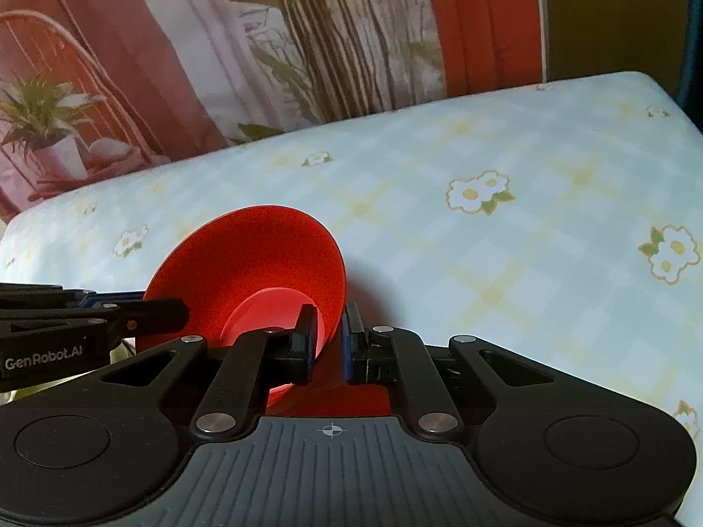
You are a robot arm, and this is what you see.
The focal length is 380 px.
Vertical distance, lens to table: 18 cm.
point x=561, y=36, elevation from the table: 3 cm.
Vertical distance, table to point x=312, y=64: 4 cm.
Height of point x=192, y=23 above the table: 13 cm.
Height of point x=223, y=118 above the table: 0 cm.
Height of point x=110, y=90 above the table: 9 cm.
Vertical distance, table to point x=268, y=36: 8 cm.
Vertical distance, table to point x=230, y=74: 5 cm.
